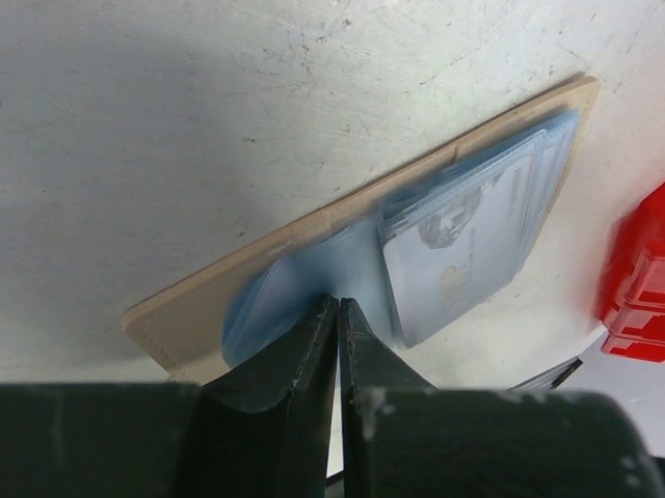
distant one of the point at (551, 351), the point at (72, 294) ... The point at (551, 351).
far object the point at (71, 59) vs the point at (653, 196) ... The point at (653, 196).
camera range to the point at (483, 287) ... 194 mm.
